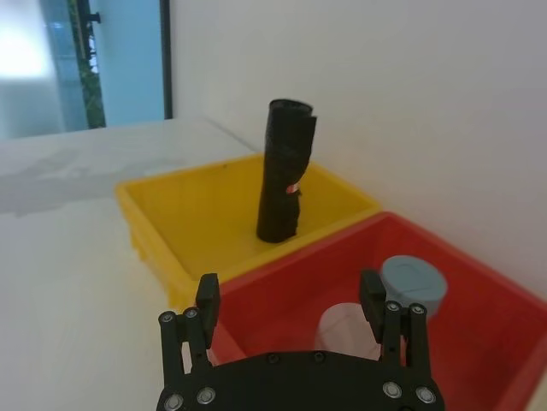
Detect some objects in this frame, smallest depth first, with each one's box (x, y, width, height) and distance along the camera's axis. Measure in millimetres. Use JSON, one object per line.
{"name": "gray round cylinder", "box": [381, 255, 67, 62], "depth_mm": 260}
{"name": "red plastic bin", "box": [213, 212, 334, 199], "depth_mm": 306}
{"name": "black cylinder", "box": [256, 99, 60, 144], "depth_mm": 323}
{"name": "yellow plastic bin", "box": [116, 155, 264, 154], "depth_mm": 420}

